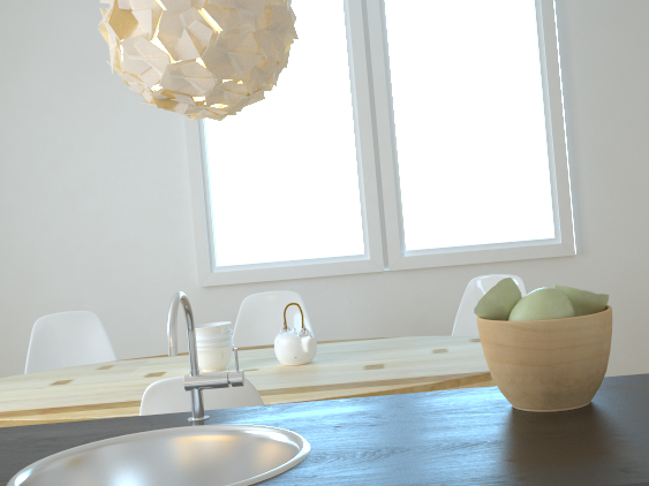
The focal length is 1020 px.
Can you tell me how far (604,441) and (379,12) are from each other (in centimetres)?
396

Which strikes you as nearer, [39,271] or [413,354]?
[413,354]

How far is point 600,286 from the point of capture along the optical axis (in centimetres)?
505

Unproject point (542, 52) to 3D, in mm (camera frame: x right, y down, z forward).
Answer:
(1084, -949, 4984)

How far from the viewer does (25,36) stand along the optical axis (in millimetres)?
5184

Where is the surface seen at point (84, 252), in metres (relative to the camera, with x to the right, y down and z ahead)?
(-1.20, 0.05, 5.22)

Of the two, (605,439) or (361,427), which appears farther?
(361,427)

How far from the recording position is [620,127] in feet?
16.4

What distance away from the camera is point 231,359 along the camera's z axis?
3.79 metres

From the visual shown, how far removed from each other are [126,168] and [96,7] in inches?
32.5

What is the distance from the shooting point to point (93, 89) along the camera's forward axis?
5175 millimetres

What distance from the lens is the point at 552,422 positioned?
1.44 metres

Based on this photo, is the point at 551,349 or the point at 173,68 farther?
the point at 173,68

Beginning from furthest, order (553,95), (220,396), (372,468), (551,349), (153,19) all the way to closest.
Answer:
(553,95) > (153,19) > (220,396) > (551,349) > (372,468)

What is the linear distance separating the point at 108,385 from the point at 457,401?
6.85ft

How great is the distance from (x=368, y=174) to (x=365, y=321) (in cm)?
74

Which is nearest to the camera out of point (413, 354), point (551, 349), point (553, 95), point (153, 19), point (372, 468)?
point (372, 468)

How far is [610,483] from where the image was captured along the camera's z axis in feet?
3.71

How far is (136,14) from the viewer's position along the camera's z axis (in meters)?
3.14

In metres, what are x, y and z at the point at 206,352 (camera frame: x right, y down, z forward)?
(-0.40, 0.37, 3.53)

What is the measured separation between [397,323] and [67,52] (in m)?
2.14

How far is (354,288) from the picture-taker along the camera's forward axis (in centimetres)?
514

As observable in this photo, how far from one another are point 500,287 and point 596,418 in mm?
235
